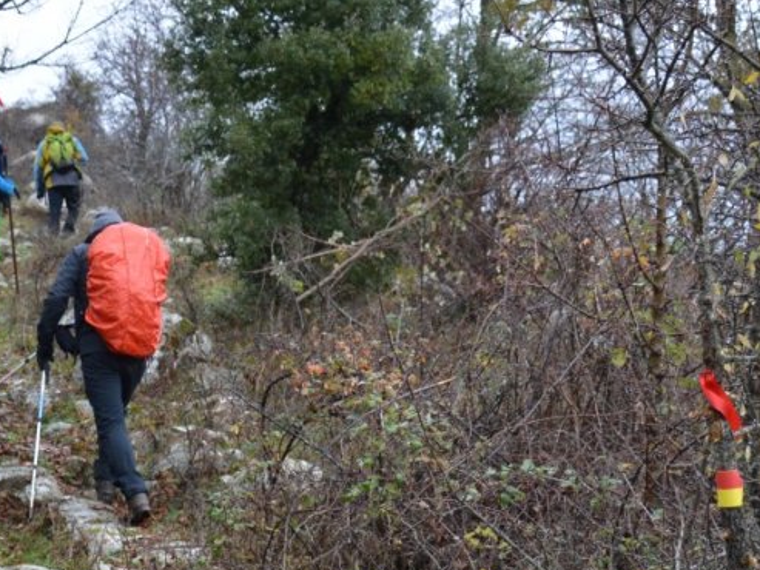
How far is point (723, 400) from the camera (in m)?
3.936
